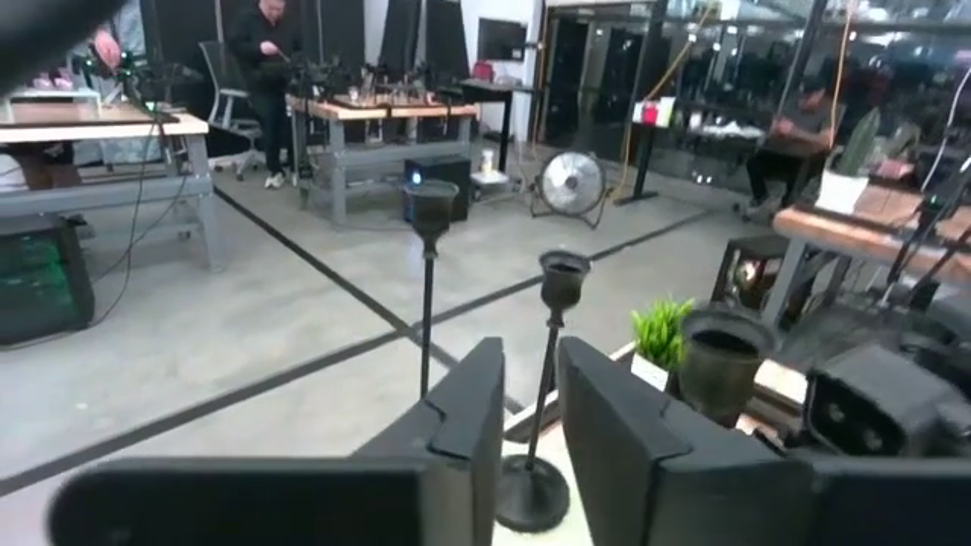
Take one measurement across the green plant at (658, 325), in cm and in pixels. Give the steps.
Actual size ≈ 9.2 cm
Opposite edges: (652, 363), (663, 300)
Apparent size = √((663 - 652)² + (363 - 300)²) = 64 px
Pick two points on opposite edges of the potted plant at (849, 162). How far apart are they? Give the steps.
Actual size ≈ 34.6 cm
Opposite edges: (834, 210), (866, 113)
Apparent size = √((866 - 834)² + (210 - 113)²) = 102 px
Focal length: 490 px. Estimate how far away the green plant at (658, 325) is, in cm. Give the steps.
Depth = focal length · actual size / apparent size = 490 · 9.2 / 64 = 70.4 cm
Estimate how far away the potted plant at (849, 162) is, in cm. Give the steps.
Depth = focal length · actual size / apparent size = 490 · 34.6 / 102 = 166.2 cm
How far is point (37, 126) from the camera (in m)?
2.001
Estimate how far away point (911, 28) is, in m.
3.243
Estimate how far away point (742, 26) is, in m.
3.940
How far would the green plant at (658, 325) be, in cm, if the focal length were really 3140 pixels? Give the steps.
Depth = focal length · actual size / apparent size = 3140 · 9.2 / 64 = 451.4 cm
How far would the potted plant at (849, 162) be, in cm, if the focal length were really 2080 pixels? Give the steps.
Depth = focal length · actual size / apparent size = 2080 · 34.6 / 102 = 705.6 cm
